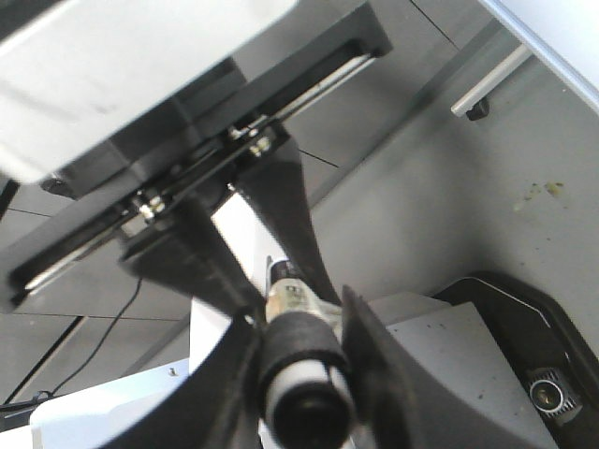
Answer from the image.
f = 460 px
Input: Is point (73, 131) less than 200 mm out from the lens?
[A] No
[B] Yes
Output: B
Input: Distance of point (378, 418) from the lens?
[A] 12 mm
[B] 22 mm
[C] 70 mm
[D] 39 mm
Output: C
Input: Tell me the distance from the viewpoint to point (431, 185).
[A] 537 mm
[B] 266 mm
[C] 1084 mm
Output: C
